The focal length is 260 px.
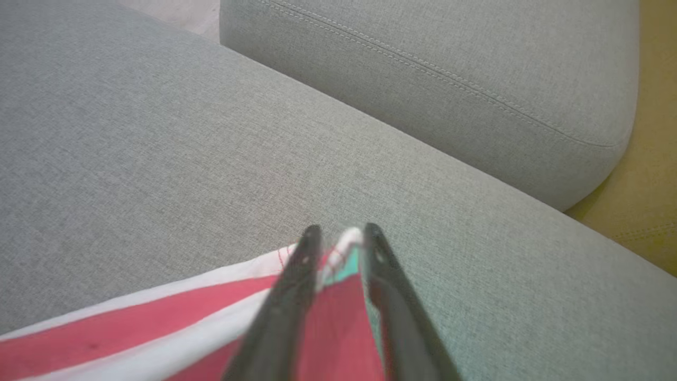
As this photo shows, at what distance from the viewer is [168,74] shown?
0.20 metres

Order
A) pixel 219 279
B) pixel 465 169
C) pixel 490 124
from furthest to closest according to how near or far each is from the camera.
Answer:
pixel 490 124, pixel 465 169, pixel 219 279

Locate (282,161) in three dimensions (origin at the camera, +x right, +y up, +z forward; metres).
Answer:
(-0.039, 0.035, 0.180)

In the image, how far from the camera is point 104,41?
211 millimetres

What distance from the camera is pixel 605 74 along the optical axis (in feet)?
0.93

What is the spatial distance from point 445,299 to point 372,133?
13.1cm

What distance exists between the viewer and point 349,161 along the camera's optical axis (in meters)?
0.19

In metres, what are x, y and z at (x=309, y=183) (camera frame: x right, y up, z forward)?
(-0.020, 0.019, 0.175)

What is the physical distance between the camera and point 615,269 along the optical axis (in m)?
0.18

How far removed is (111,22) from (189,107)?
0.466ft

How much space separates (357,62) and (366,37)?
2.7cm

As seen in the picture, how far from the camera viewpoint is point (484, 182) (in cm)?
20.1

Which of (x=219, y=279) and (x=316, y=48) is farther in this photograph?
(x=316, y=48)

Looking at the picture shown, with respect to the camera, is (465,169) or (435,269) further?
(465,169)

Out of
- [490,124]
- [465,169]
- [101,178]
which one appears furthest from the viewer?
[490,124]

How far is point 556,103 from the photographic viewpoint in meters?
0.27

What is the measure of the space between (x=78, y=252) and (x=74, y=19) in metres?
0.23

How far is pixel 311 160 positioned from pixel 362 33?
196mm

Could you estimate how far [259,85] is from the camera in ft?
0.69

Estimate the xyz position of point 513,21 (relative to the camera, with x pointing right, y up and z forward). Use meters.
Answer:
(0.193, 0.209, 0.277)

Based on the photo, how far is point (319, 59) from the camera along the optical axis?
1.016ft

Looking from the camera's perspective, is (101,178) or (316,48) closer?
(101,178)

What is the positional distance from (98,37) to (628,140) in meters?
0.56
